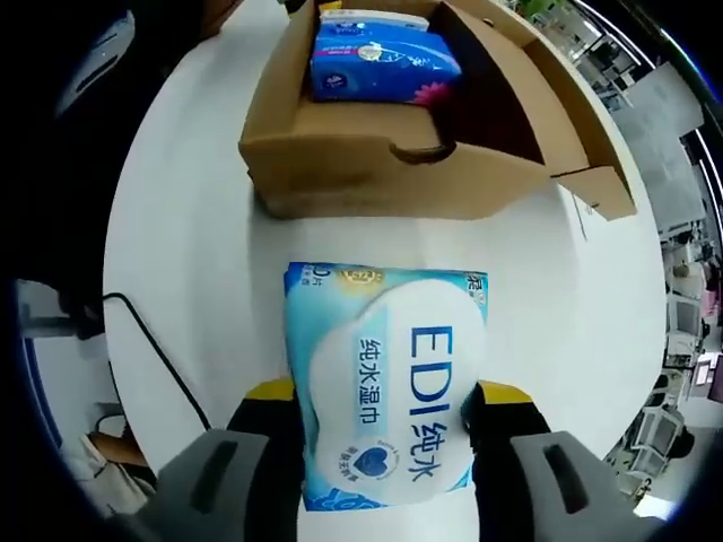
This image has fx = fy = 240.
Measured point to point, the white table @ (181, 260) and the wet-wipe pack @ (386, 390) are 18.6 centimetres apart.
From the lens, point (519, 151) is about 11.3 centimetres away.
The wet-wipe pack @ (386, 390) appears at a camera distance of 7.6 centimetres.
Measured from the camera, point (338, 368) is 7.4 centimetres away.
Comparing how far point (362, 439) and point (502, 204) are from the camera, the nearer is point (362, 439).
